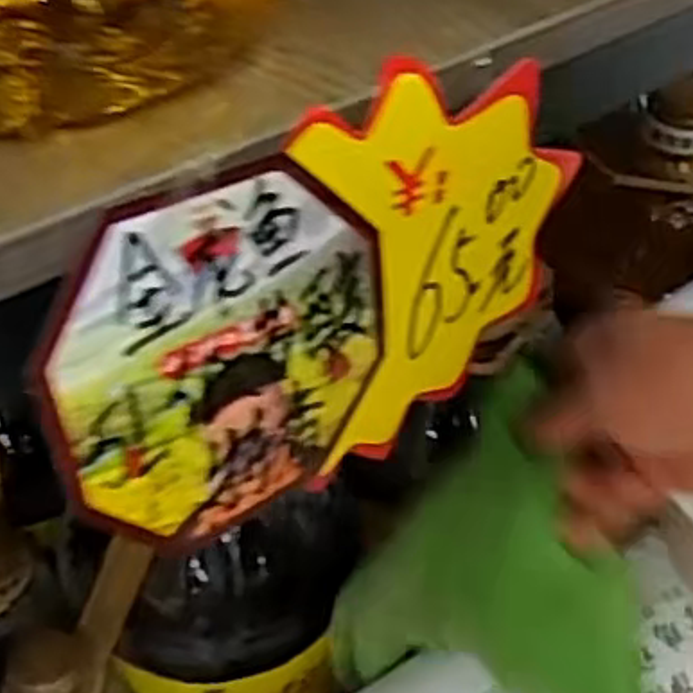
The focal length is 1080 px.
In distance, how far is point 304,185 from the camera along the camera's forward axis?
0.876 ft

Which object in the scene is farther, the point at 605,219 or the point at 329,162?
the point at 605,219

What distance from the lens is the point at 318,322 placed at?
28.2 cm

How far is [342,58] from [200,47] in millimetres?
37

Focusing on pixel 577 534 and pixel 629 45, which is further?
pixel 577 534

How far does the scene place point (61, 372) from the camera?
24.2 centimetres

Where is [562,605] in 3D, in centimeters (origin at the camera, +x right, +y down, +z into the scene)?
(8.4, 10.0, 41.4)

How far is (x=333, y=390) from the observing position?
0.295 metres

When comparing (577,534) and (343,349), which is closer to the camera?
(343,349)

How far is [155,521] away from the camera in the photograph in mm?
267

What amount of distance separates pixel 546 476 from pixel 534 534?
0.023m

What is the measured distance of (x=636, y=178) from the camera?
2.195ft

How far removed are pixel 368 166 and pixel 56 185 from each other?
7.9 cm

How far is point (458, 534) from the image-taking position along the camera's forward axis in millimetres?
436

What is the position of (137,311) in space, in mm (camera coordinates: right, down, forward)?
(-48, -8, 249)

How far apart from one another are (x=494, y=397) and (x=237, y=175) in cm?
21.6

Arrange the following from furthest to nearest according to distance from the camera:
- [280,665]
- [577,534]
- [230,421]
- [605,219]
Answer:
[605,219] > [280,665] > [577,534] > [230,421]

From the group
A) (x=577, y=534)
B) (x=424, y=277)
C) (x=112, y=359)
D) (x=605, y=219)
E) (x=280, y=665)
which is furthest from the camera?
(x=605, y=219)

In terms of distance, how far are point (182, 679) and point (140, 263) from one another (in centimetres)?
32.6

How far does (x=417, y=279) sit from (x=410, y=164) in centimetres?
3.3

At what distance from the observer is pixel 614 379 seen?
386mm

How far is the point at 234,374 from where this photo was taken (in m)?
0.270

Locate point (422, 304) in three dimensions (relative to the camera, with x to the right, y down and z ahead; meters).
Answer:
(0.022, -0.012, 0.309)
